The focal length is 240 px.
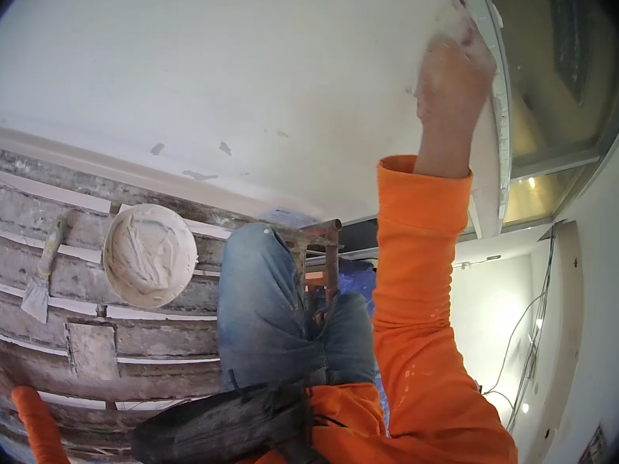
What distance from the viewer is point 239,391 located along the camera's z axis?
339mm

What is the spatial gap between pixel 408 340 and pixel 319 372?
0.255m

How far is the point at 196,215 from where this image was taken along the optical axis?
473 millimetres

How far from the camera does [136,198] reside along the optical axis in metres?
0.375

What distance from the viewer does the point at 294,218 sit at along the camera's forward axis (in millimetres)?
918

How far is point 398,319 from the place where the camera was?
25.0cm

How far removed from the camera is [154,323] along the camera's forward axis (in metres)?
0.380

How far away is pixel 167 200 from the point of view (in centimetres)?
42.3

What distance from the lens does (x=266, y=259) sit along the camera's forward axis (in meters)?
0.419

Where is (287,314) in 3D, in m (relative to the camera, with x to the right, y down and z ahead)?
(-0.039, 0.148, 0.416)

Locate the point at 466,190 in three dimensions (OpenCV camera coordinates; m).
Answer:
(0.135, -0.035, 0.174)

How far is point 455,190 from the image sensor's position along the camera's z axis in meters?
0.177

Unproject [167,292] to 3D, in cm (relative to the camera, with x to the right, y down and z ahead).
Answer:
(-26.1, 11.2, 38.1)
